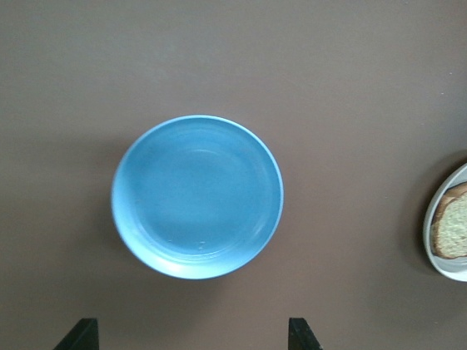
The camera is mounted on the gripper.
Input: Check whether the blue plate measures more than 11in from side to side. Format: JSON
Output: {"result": false}
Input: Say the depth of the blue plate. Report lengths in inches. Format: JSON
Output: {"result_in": 15.4}
